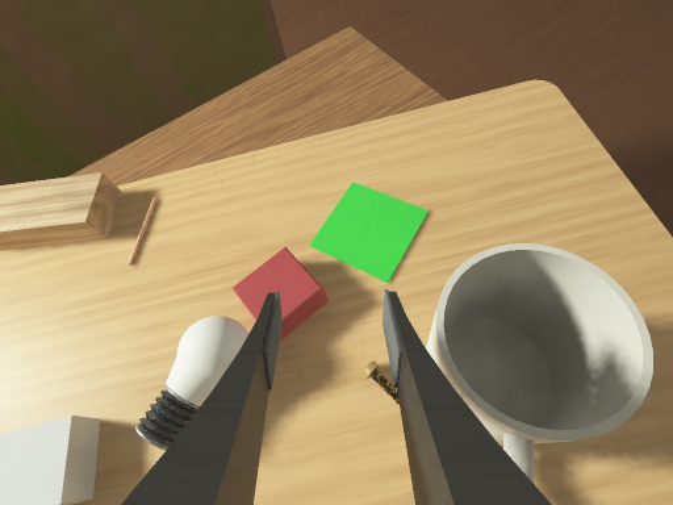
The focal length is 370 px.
depth from camera for the point at x=588, y=420
Answer in a sentence.
=> I'd estimate 136 millimetres.
Tell me if the tile @ x=370, y=230 is farther away than the bulb @ x=192, y=378. (yes/no)
=> Yes.
Depth difference? the point at x=573, y=116 vs. the block @ x=291, y=284. Tell me briefly.
=> By about 61 millimetres.
quick q: the bolt @ x=380, y=379 under 100 millimetres from the cam? (yes/no)
=> No.
Find the depth of the mug @ x=540, y=347. Tell me briefly.
=> Close to 211 millimetres.
what is distance between the bulb @ x=192, y=378 and the mug @ x=540, y=347
Tell me briefly.
=> Just about 194 millimetres.
